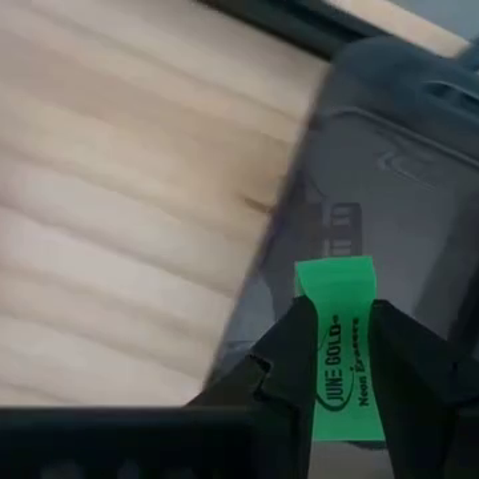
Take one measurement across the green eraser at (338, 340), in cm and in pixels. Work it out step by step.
Actual span ≈ 4.4 cm
Opposite edges: (334, 258), (344, 440)
Span in pixels = √((344 − 334)² + (440 − 258)²) = 182 px
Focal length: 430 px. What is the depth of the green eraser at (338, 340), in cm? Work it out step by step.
Distance = focal length × actual span / span in pixels = 430 × 4.4 / 182 = 10.4 cm
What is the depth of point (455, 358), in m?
0.073
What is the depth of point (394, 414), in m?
0.086
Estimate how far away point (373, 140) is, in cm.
22.5
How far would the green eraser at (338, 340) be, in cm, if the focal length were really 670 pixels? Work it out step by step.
Distance = focal length × actual span / span in pixels = 670 × 4.4 / 182 = 16.2 cm
